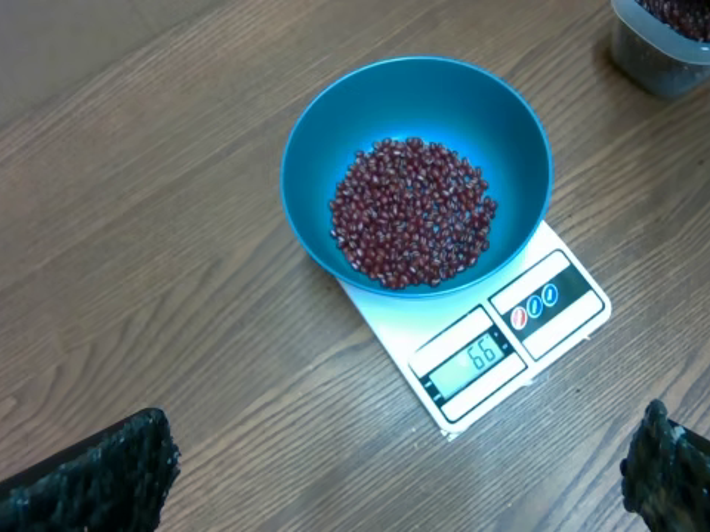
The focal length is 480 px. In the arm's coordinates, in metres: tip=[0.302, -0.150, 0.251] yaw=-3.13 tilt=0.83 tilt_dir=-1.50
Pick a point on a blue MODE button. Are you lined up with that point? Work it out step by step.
Blue MODE button: pixel (549, 293)
Going straight down, the gripper lands at: (429, 448)
Offset right in the picture ≈ 0.088 m
Offset up in the picture ≈ 0.107 m
Picture right, in the arm's axes = (cos(yaw), sin(yaw)) = (cos(-3.13), sin(-3.13)) = (-1.000, -0.012)
Picture up, in the arm's axes = (-sin(yaw), cos(yaw)) = (0.012, -1.000)
Move = offset right × picture right + offset up × picture up = 0.088 × (-1.000, -0.012) + 0.107 × (0.012, -1.000) = (-0.087, -0.108) m
New position = tip + move = (0.302, -0.150) + (-0.087, -0.108) = (0.215, -0.258) m
Length of the move = √((-0.087)² + (-0.108)²) = 0.139 m
Lined up (within 0.02 m)? 0.139 ≥ 0.02, so no
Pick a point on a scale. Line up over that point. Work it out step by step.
Scale: pixel (471, 340)
Going straight down, the gripper lands at: (429, 448)
Offset right in the picture ≈ 0.031 m
Offset up in the picture ≈ 0.073 m
Picture right, in the arm's axes = (cos(yaw), sin(yaw)) = (cos(-3.13), sin(-3.13)) = (-1.000, -0.012)
Picture up, in the arm's axes = (-sin(yaw), cos(yaw)) = (0.012, -1.000)
Move = offset right × picture right + offset up × picture up = 0.031 × (-1.000, -0.012) + 0.073 × (0.012, -1.000) = (-0.030, -0.073) m
New position = tip + move = (0.302, -0.150) + (-0.030, -0.073) = (0.272, -0.223) m
Length of the move = √((-0.030)² + (-0.073)²) = 0.079 m
Lined up to begin with (within 0.02 m)? 0.079 ≥ 0.02, so no
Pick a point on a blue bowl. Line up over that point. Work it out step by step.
Blue bowl: pixel (431, 98)
Going straight down, the gripper lands at: (429, 448)
Offset right in the picture ≈ 0.005 m
Offset up in the picture ≈ 0.236 m
Picture right, in the arm's axes = (cos(yaw), sin(yaw)) = (cos(-3.13), sin(-3.13)) = (-1.000, -0.012)
Picture up, in the arm's axes = (-sin(yaw), cos(yaw)) = (0.012, -1.000)
Move = offset right × picture right + offset up × picture up = 0.005 × (-1.000, -0.012) + 0.236 × (0.012, -1.000) = (-0.002, -0.236) m
New position = tip + move = (0.302, -0.150) + (-0.002, -0.236) = (0.300, -0.386) m
Length of the move = √((-0.002)² + (-0.236)²) = 0.236 m
Lined up to begin with (within 0.02 m)? 0.236 ≥ 0.02, so no
